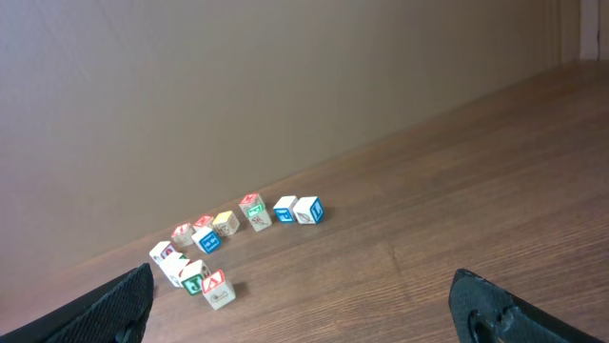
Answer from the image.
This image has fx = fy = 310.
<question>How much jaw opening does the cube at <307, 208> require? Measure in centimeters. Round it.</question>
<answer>4 cm</answer>
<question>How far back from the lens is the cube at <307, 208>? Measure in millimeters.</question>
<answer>444 mm</answer>
